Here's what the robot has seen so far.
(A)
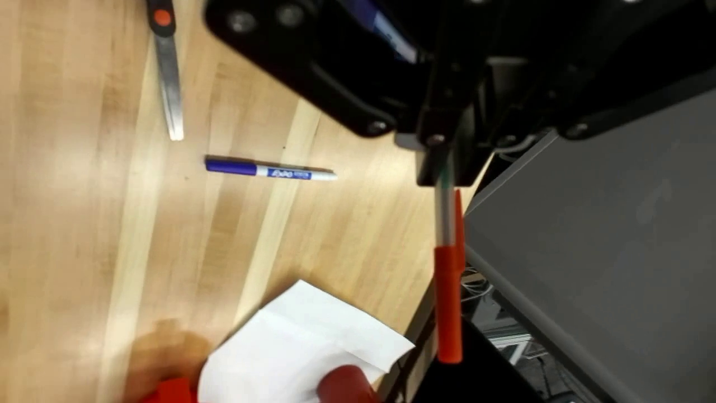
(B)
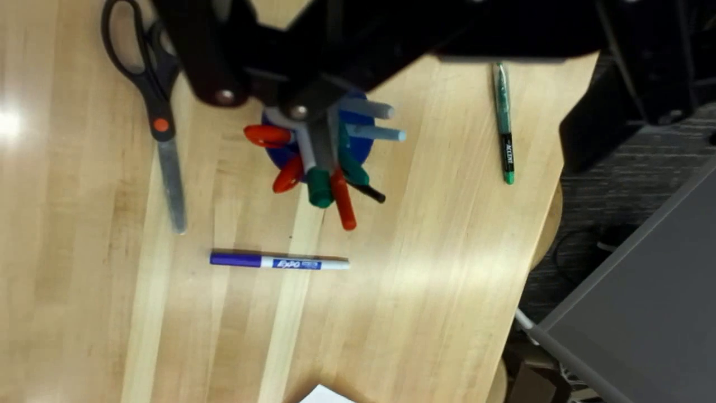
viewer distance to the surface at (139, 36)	256 mm.
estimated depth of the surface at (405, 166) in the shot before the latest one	341 mm.
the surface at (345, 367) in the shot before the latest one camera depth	429 mm.
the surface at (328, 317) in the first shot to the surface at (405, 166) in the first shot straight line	163 mm.
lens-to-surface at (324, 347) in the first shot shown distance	407 mm.
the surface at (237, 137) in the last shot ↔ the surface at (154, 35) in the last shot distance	81 mm.
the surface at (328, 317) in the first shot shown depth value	391 mm.
